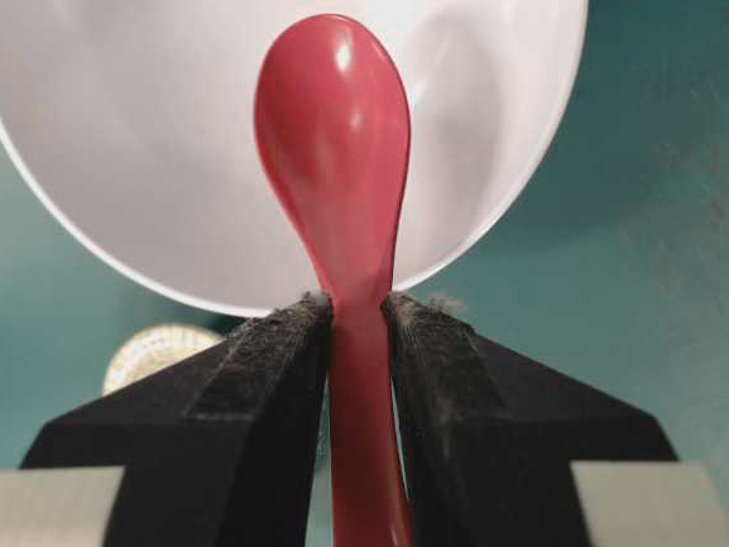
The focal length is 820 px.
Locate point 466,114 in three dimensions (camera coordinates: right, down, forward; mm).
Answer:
(27, -43, 220)

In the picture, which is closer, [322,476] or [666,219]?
[666,219]

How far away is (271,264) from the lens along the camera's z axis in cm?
21.9

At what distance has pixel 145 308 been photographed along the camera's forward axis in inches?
11.35

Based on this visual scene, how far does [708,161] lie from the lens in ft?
0.782

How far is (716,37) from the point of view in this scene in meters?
0.228

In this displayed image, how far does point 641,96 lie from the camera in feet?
0.776

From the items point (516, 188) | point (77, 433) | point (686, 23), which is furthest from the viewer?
point (686, 23)

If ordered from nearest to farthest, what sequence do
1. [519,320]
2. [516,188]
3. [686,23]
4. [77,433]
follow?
[77,433] → [516,188] → [686,23] → [519,320]

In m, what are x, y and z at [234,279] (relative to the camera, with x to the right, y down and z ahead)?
(-0.034, 0.002, 0.214)

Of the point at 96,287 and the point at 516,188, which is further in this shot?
the point at 96,287

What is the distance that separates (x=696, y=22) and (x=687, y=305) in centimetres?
8.4

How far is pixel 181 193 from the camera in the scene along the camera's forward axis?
227 mm

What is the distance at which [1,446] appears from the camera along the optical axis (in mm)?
319

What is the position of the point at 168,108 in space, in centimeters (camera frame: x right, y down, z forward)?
(-5.6, -4.7, 23.4)

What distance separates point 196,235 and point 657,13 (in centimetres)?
14.2

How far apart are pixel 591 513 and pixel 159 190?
0.175m

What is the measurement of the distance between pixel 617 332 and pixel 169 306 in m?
0.150

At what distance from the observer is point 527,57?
0.201 metres

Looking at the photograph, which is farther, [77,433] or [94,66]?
[94,66]

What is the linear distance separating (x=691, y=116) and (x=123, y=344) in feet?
0.665

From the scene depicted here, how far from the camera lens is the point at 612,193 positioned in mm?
246

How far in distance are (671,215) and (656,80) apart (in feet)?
0.132
